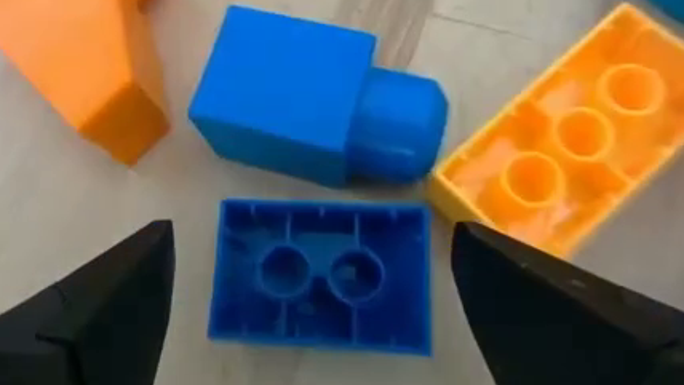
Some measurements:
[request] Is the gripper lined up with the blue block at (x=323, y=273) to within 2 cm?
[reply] yes
